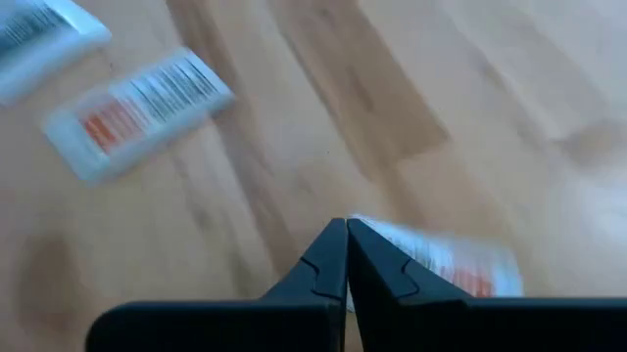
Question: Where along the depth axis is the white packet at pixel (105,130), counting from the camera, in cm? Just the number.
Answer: 11.8

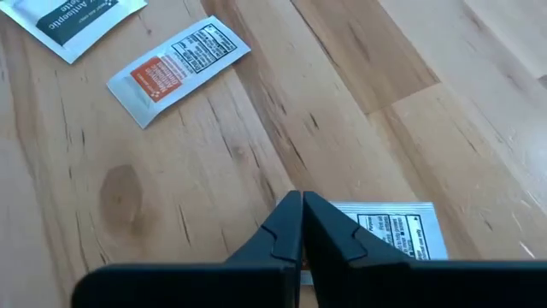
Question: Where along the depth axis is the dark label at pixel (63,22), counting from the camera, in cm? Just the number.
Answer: 10.4

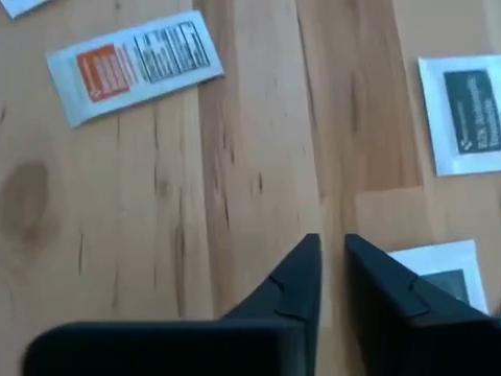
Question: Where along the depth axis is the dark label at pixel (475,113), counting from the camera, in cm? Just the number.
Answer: 14.6

